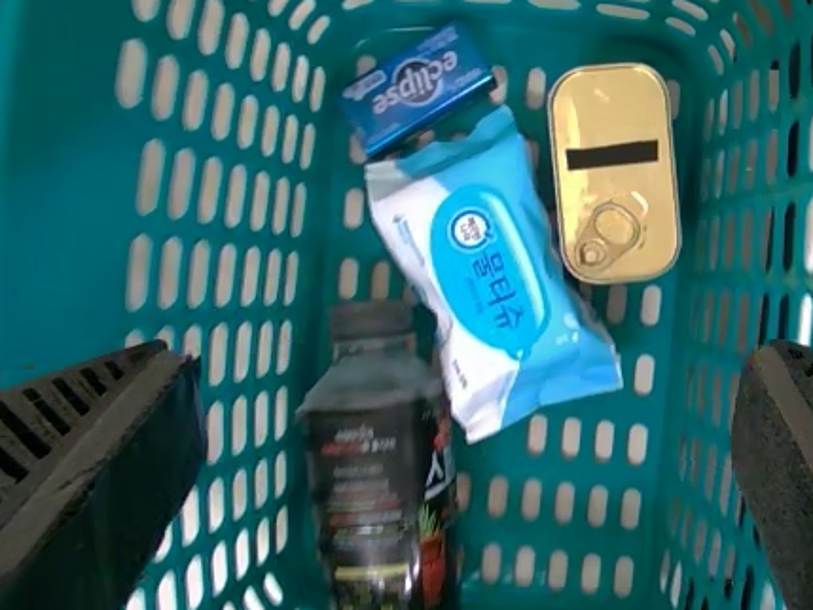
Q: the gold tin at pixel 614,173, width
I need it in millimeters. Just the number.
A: 56
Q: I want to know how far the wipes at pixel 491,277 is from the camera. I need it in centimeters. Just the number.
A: 33.7
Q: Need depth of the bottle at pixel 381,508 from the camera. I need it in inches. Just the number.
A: 13.1
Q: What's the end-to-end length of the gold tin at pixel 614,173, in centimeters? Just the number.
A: 10.0
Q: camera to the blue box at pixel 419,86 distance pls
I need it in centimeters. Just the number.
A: 37.1
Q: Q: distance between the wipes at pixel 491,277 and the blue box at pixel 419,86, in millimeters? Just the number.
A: 109
